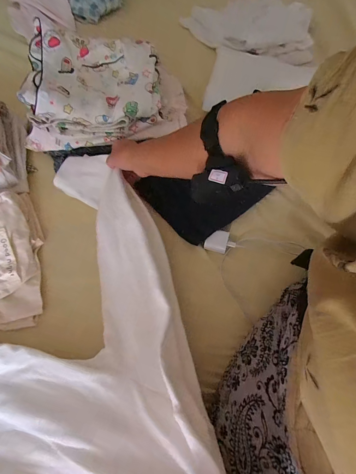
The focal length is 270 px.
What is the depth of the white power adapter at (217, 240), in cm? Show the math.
Edges: (203, 243), (226, 249)
Physical size ≈ 4.7 cm
Size in the image = √((226 − 203)² + (249 − 243)²) = 24 px
Distance from the camera = focal length × physical size ÷ size in the image = 270 × 4.7 ÷ 24 = 52.9 cm
